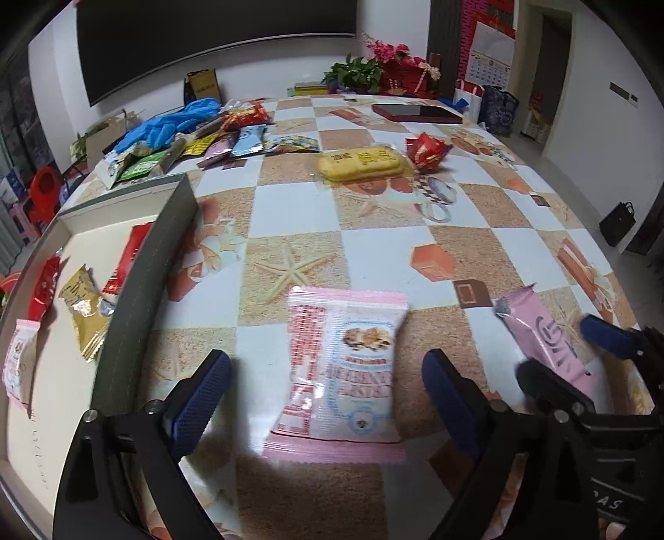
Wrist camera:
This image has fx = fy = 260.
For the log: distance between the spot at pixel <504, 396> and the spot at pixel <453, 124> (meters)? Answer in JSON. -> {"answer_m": 0.428}
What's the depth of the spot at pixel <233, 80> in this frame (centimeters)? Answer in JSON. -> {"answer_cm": 111.1}
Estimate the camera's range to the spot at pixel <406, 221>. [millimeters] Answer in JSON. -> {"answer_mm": 174}
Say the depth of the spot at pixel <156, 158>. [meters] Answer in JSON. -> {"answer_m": 0.258}
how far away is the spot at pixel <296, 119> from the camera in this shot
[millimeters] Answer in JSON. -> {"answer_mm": 317}
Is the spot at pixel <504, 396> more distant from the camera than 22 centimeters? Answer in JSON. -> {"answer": false}
